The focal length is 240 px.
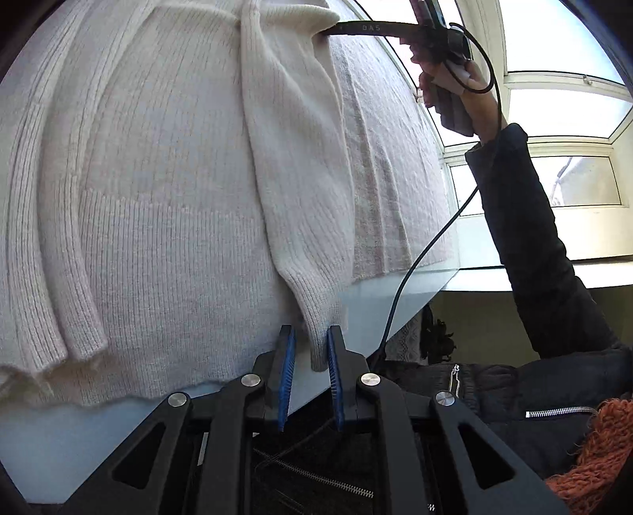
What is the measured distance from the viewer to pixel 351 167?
0.691 ft

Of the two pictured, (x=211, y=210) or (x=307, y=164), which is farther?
(x=307, y=164)

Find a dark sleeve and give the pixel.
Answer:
(546, 246)

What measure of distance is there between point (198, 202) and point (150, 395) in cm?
8.8

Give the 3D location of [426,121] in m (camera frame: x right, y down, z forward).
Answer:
(0.446, -0.576, 0.744)

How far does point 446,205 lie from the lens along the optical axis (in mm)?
769

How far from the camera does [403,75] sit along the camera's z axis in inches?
22.01

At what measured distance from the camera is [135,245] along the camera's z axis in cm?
7.6

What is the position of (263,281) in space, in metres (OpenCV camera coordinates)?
(-0.025, 0.006, 0.126)

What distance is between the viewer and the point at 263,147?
0.403ft

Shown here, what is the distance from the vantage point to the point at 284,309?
0.13 meters

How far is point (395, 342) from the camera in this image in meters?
0.99

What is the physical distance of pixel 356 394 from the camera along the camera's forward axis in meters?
0.08

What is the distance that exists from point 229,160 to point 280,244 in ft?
0.17

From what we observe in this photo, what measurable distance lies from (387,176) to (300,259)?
0.21 m

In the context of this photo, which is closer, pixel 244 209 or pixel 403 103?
pixel 244 209
